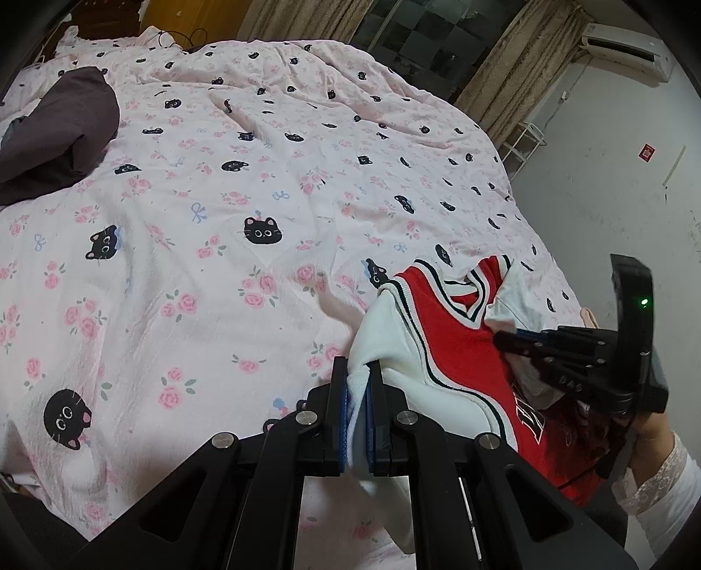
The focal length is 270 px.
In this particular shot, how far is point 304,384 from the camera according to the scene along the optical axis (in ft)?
0.420

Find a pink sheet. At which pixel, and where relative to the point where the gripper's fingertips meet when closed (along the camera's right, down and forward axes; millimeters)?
(218, 262), offset (-85, -56, 26)

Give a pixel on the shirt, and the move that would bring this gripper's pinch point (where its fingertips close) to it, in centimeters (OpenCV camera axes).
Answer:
[460,350], offset (8.0, 0.5, 5.1)

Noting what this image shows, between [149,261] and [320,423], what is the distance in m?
0.132

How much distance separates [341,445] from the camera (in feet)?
0.224

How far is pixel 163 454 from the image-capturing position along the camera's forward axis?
0.076 meters

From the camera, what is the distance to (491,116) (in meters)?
1.539

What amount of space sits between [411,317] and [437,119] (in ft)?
2.713

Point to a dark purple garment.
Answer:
[61, 131]

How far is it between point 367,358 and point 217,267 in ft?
0.355

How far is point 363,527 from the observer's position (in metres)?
0.094

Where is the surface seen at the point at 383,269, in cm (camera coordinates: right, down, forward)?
(2.7, -2.3, 23.0)

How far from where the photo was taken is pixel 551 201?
1370 mm

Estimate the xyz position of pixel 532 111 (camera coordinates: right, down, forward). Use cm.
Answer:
(148.0, -151.1, 143.6)

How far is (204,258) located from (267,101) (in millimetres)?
555

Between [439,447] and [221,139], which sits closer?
[439,447]

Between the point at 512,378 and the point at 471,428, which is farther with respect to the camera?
the point at 512,378

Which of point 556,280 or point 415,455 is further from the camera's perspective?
point 556,280

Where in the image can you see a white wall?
(614, 184)

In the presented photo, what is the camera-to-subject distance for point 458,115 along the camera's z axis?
0.751m

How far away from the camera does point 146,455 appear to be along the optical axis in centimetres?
7.1
